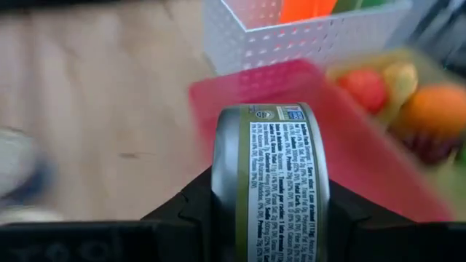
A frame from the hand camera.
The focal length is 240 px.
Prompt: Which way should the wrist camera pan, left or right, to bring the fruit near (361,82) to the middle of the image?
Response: Right.

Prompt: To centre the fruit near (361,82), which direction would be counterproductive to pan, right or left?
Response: Left.

